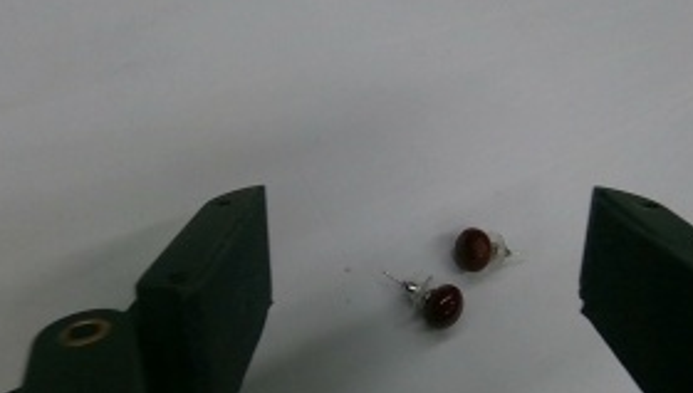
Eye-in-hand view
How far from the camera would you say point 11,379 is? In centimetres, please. About 12.0 cm
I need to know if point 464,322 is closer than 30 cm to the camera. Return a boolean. True
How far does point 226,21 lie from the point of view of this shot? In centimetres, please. About 17.5 cm
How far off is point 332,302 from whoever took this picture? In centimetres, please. About 13.9 cm
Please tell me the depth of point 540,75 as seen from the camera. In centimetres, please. About 18.7 cm
